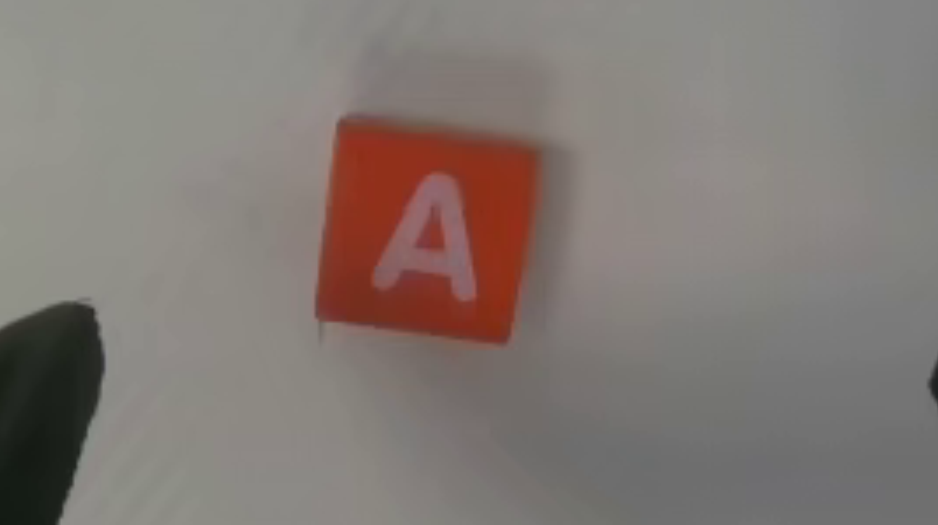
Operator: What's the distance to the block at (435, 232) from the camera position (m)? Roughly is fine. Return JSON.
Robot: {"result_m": 0.17}
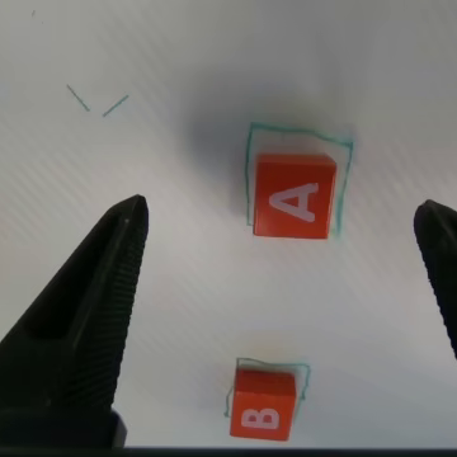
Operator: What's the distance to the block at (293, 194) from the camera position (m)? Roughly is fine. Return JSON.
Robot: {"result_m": 0.15}
